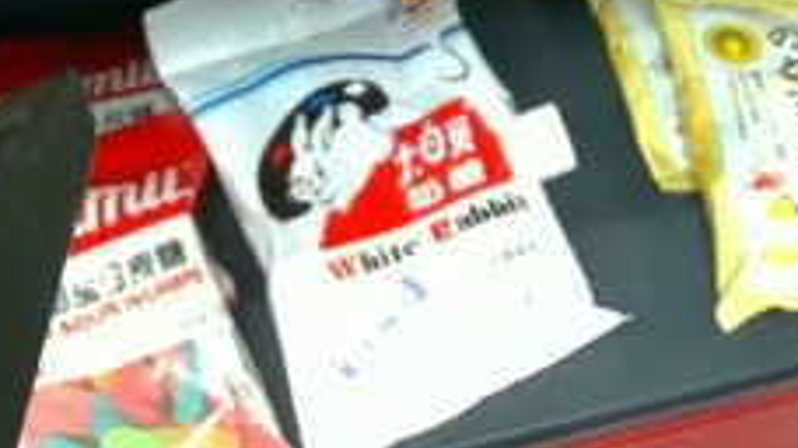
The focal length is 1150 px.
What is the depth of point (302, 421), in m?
0.45
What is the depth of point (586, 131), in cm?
54.2
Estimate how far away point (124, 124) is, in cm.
50.6
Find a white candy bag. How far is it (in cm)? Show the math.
Position in the image: (323, 68)
Edges: (248, 240), (514, 114)
Size in the image = sqrt((514 - 248)^2 + (240 - 114)^2) = 294 px
Real size: about 12.4 cm
Depth = focal length * real size / size in the image = 1150 * 12.4 / 294 = 48.5 cm
